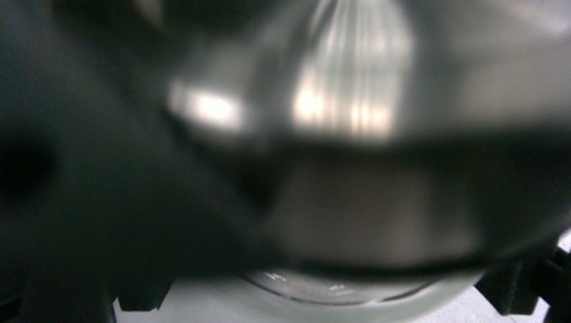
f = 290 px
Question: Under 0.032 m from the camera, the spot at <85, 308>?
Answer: no

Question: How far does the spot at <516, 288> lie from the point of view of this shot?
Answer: Roughly 0.069 m.

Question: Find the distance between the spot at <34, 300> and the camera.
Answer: 0.049 m, roughly.

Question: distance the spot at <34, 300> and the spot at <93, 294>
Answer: The distance is about 0.008 m.

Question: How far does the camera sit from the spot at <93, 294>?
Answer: The camera is 0.053 m from the spot at <93, 294>.

